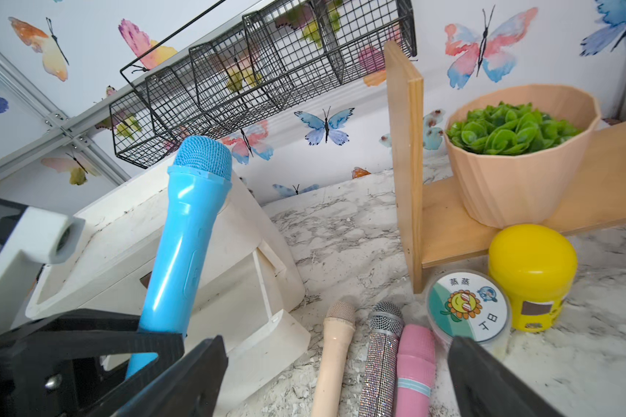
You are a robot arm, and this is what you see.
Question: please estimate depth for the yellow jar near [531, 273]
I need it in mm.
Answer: 242 millimetres

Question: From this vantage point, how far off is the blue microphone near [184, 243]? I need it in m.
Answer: 0.19 metres

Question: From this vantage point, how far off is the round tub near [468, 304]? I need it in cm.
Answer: 27 centimetres

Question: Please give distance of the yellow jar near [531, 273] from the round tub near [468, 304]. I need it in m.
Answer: 0.07 metres

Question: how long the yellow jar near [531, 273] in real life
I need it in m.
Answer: 0.12 metres

